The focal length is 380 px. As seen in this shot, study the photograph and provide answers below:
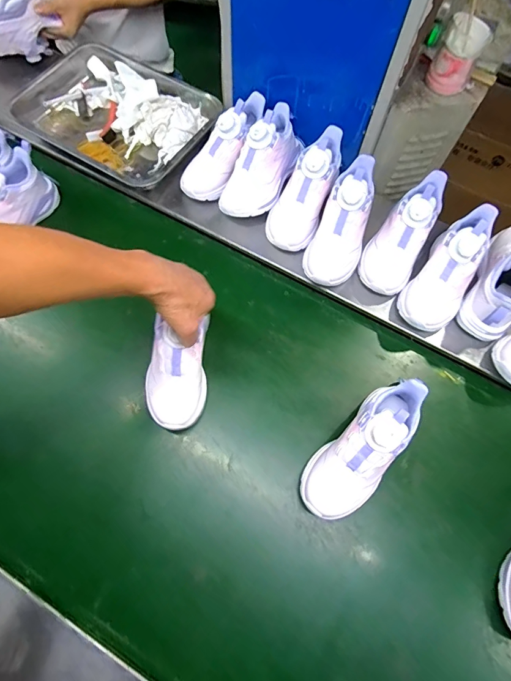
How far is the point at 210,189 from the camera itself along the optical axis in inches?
26.36

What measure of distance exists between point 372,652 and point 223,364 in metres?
0.428

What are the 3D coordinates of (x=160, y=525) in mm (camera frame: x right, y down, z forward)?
(-130, 252, 520)

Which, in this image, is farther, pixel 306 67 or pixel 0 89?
pixel 0 89

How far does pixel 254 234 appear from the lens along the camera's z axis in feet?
2.261

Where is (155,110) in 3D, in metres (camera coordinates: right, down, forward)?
(-0.192, -0.443, 0.719)

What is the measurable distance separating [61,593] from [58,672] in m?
0.080

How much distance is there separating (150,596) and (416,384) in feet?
1.462

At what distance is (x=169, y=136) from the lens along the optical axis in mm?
721

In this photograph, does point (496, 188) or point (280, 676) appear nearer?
point (280, 676)

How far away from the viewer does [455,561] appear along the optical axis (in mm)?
526

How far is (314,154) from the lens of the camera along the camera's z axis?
0.601 m

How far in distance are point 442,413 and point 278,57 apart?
630mm

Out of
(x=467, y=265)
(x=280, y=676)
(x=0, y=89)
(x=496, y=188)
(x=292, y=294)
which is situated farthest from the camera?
(x=496, y=188)

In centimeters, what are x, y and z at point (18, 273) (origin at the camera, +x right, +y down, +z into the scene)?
(-17.9, -5.0, 28.3)

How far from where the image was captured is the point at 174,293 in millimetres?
419

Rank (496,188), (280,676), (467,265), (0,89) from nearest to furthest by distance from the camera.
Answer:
(280,676) < (467,265) < (0,89) < (496,188)

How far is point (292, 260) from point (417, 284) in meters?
0.208

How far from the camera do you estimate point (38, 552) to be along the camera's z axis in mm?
507

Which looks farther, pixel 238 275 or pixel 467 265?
pixel 238 275

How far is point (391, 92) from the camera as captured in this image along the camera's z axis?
556 mm

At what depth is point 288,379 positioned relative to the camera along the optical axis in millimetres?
614
